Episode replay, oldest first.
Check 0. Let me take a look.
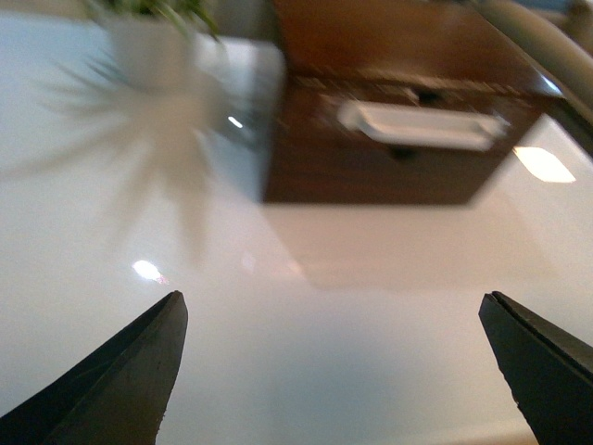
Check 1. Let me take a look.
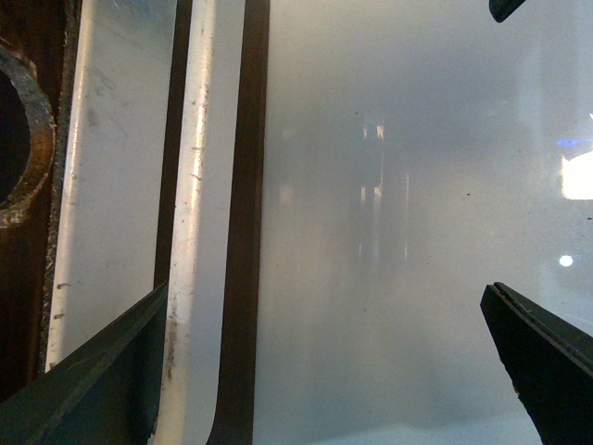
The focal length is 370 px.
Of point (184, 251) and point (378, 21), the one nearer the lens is point (184, 251).
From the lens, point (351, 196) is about 25.9 centimetres away.
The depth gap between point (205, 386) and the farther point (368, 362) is 14.9 centimetres.
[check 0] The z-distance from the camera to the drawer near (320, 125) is 38.2 centimetres.
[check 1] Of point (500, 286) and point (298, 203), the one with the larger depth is point (298, 203).
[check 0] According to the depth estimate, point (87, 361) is 7.2 centimetres from the camera.
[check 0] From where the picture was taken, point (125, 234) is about 42.1 centimetres away.
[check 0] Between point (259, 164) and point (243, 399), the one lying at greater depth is point (259, 164).
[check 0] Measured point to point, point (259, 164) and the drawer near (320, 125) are 12.0 centimetres apart.
